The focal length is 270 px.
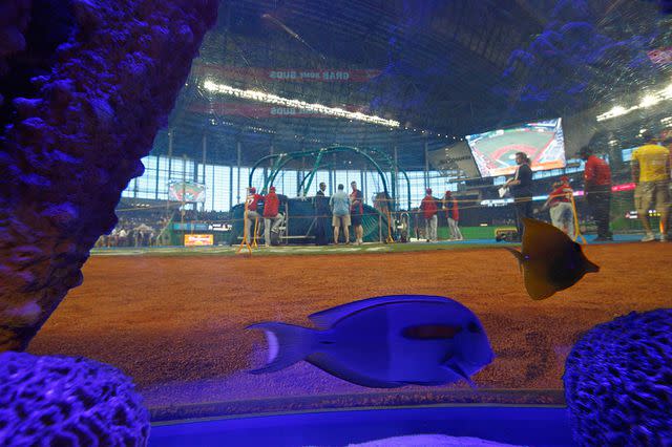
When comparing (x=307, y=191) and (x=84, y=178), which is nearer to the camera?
(x=84, y=178)

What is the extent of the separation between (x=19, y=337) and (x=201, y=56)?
83cm

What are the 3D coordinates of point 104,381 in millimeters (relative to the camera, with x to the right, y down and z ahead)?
(-235, 160, 272)

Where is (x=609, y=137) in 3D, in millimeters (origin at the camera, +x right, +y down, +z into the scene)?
(896, -280, 878)

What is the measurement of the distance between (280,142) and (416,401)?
103 cm

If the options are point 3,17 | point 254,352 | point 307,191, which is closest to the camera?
point 3,17

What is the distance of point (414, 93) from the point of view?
105 cm

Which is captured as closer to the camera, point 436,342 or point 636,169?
point 436,342

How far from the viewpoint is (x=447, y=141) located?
1146 millimetres

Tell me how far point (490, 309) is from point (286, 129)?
1002 mm

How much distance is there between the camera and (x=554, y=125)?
913 mm

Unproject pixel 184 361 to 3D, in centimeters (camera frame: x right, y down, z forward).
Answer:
(-31, 28, 55)

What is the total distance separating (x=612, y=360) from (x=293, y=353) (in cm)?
40

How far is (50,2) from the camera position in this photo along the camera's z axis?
0.34 meters

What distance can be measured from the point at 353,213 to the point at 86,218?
3.03 ft

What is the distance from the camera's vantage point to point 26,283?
362mm

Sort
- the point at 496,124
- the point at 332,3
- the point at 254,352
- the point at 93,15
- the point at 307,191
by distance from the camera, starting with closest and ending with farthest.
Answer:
the point at 93,15
the point at 254,352
the point at 332,3
the point at 496,124
the point at 307,191

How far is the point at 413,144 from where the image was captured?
116 cm

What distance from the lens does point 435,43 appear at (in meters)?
0.88

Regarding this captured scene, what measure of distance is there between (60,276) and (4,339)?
97 millimetres

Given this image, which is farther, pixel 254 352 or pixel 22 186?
pixel 254 352

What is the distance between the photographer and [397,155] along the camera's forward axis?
1170mm

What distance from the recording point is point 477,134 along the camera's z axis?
41.9 inches
